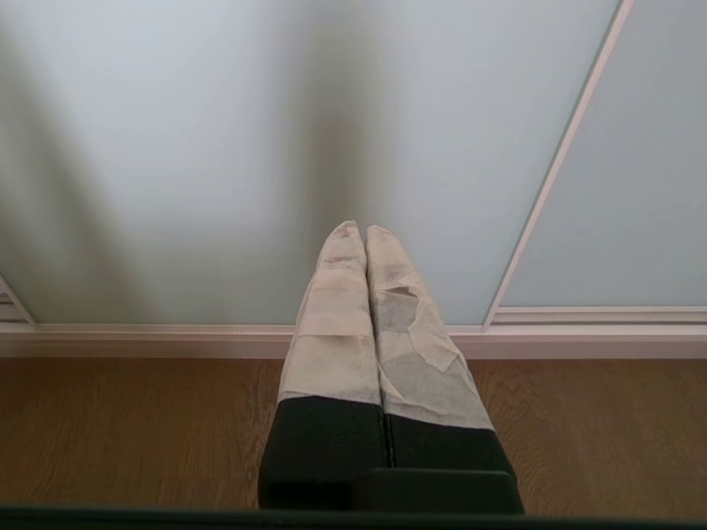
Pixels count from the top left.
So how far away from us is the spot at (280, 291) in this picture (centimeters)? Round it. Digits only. 78
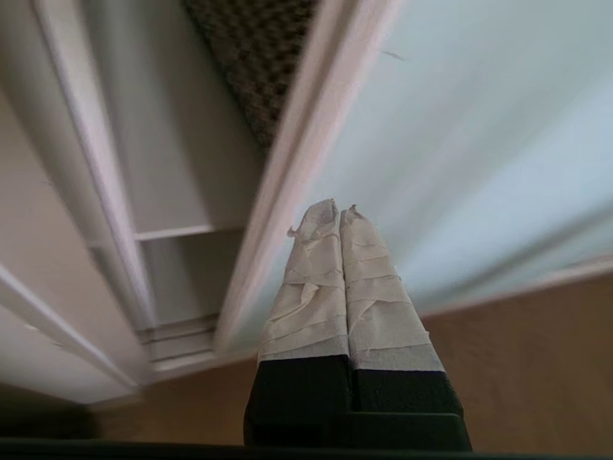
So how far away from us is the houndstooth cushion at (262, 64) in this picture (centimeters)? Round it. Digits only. 56
